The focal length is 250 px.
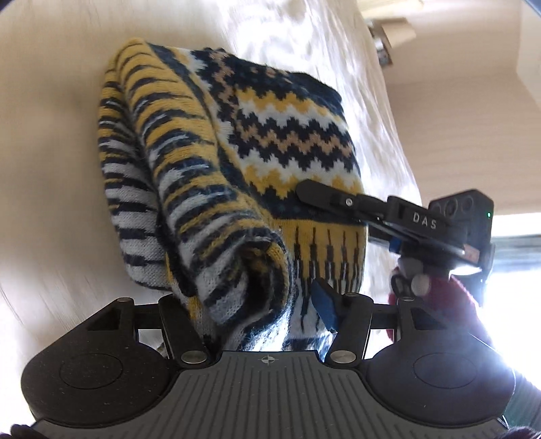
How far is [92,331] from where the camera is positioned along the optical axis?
0.062m

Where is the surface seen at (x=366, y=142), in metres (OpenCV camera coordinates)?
(0.220, -0.187, 0.508)

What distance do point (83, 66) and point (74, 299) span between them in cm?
12.6

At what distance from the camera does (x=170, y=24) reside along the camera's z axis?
0.447 ft

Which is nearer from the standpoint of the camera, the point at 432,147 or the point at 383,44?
the point at 383,44

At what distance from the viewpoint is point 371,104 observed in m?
0.628

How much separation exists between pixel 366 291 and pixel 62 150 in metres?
0.509

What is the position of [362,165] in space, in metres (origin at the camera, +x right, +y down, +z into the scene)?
(0.192, -0.121, 0.468)

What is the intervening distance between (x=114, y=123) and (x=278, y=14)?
0.321 m

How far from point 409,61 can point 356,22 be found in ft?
3.143

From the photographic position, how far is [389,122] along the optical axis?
0.789 metres

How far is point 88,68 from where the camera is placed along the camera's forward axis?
0.308 feet

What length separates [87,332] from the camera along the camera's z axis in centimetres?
6.1

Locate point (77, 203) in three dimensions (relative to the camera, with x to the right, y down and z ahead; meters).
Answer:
(-0.094, -0.011, 0.098)

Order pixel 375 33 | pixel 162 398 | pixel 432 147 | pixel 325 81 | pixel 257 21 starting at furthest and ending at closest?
1. pixel 432 147
2. pixel 375 33
3. pixel 325 81
4. pixel 257 21
5. pixel 162 398

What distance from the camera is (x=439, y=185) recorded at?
1.444m

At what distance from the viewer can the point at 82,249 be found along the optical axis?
99mm

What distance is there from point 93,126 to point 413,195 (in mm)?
721

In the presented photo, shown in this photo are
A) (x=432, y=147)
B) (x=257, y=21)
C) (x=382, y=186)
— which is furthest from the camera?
(x=432, y=147)

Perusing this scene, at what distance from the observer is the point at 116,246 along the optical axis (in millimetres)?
115

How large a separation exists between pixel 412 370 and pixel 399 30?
1965mm

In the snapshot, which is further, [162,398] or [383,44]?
[383,44]

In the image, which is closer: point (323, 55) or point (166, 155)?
point (166, 155)
